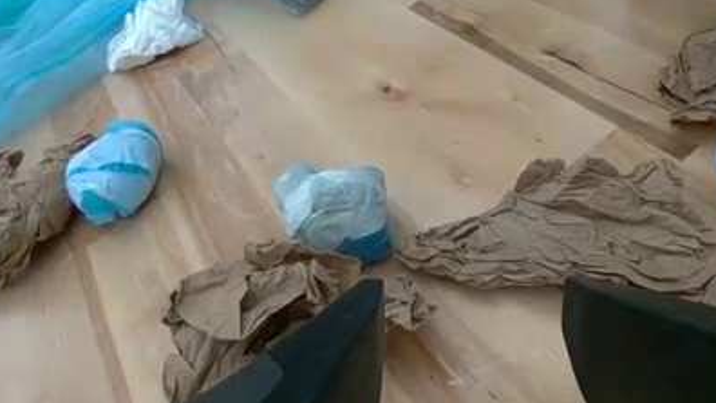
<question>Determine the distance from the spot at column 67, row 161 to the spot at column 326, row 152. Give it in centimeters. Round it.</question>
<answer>Around 15cm, point to point.</answer>
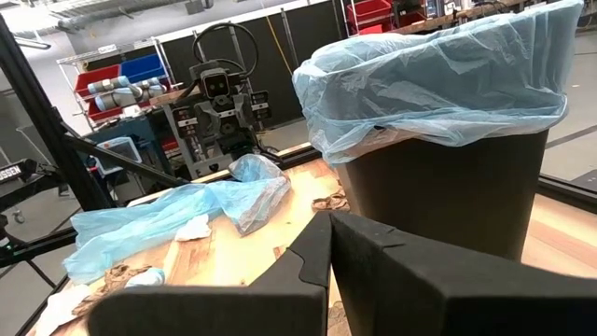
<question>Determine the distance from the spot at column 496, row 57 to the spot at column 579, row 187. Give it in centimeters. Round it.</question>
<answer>Around 30cm, point to point.</answer>
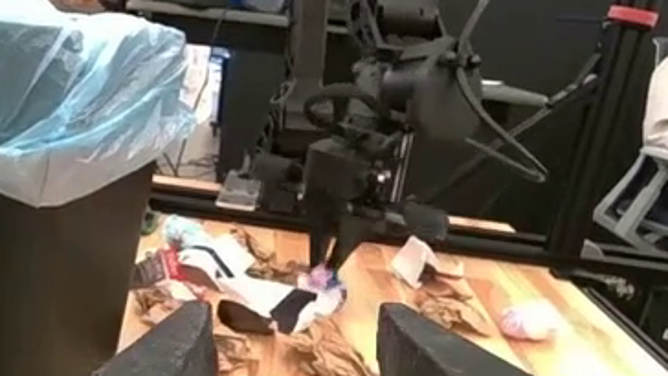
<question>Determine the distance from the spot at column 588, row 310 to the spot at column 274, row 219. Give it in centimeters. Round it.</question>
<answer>Around 37cm, point to point.</answer>
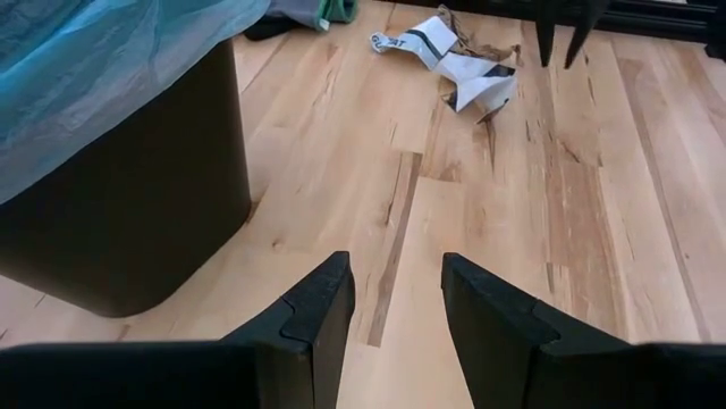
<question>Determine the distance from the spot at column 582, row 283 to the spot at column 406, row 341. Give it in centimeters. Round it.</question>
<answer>Around 15cm, point to point.</answer>
